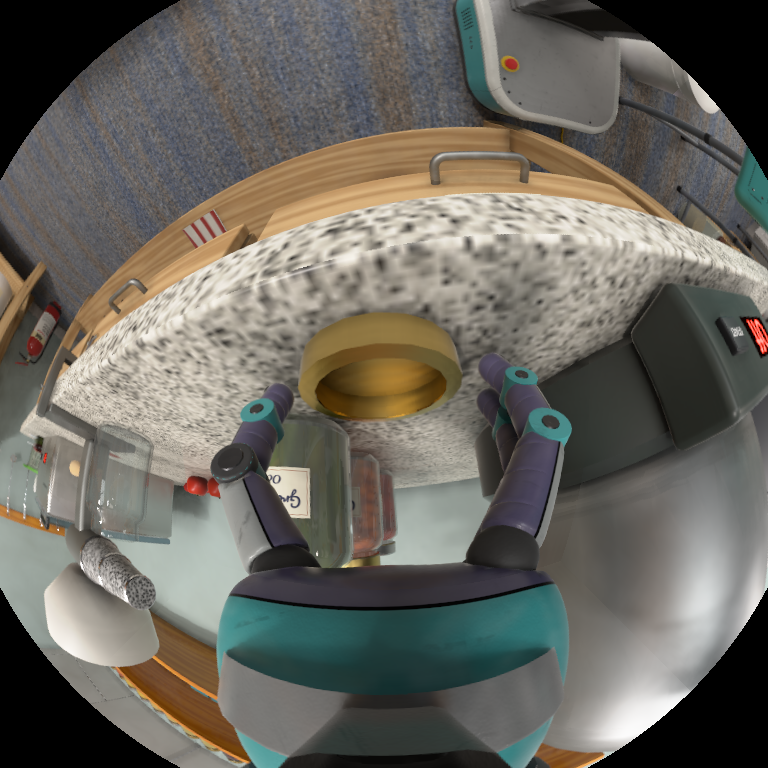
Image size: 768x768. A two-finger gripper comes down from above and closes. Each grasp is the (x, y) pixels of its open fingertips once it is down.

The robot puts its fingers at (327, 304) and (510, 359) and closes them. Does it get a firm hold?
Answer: No

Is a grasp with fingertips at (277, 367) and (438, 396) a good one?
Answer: Yes

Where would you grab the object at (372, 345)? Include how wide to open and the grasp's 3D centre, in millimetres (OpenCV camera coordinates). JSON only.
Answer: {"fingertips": [[284, 378], [472, 365]], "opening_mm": 90, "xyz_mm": [-2, -6, 120]}

